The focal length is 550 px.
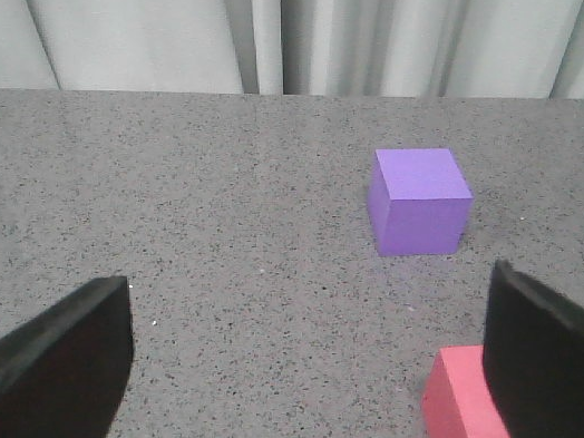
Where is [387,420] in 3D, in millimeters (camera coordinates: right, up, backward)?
(57, -119, -334)

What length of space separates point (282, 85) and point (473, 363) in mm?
409

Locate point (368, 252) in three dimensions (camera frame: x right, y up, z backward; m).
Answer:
(0.060, -0.026, -0.431)

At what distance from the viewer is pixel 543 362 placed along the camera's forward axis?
3.43 inches

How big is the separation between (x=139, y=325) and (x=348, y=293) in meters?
0.146

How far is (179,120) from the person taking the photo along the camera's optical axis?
1.829 feet

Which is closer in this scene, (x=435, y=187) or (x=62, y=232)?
(x=435, y=187)

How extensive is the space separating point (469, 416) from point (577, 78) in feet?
1.586

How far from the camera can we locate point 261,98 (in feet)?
1.953

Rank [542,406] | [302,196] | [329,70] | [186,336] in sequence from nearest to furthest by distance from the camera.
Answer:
[542,406] < [186,336] < [302,196] < [329,70]

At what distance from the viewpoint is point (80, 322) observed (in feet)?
0.277

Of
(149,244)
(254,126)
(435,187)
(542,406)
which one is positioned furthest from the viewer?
(254,126)

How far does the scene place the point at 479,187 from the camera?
19.44 inches

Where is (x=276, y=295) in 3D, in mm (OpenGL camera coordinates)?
(-11, -55, -399)

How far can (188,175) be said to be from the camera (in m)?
0.495

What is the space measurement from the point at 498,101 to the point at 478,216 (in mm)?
204

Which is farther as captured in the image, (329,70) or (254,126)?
(329,70)

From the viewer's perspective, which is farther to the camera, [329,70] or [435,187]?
[329,70]

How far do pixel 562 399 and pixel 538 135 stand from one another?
1.755 feet

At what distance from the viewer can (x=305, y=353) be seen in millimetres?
365

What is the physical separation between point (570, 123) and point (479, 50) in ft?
0.408

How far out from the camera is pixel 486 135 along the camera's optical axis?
0.556 m

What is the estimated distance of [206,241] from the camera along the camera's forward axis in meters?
0.437
